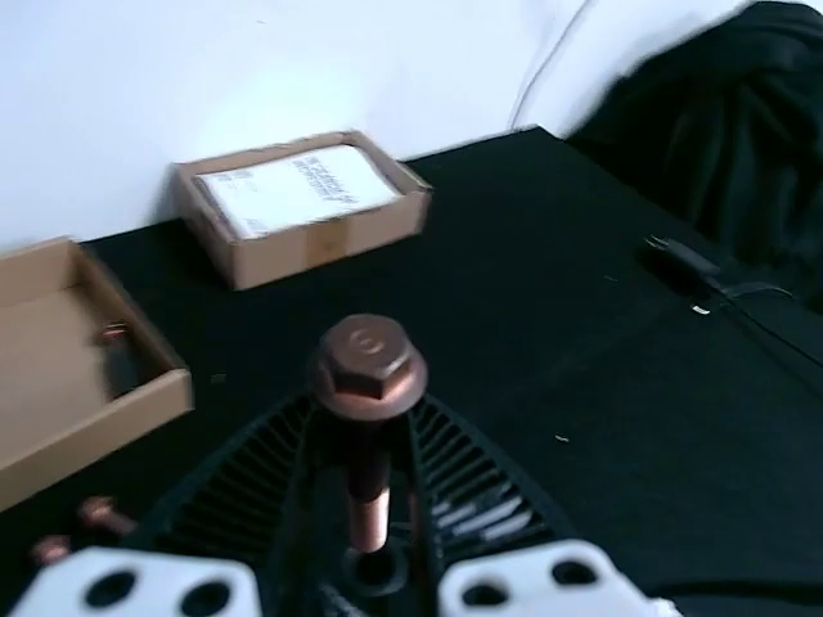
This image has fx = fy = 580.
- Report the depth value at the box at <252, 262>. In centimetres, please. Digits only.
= 45.0
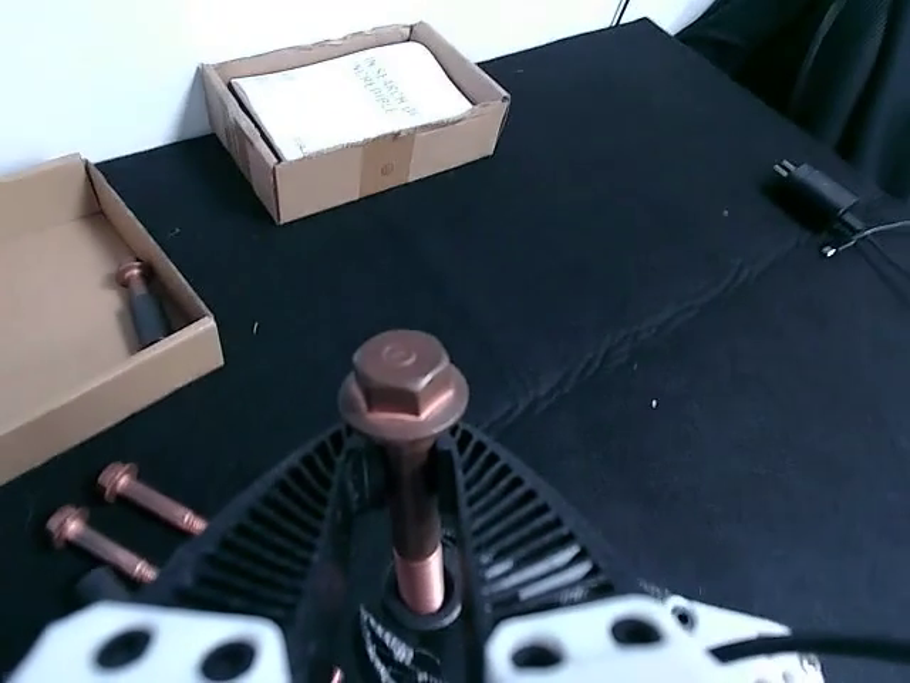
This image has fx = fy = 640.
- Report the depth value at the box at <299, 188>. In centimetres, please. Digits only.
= 41.5
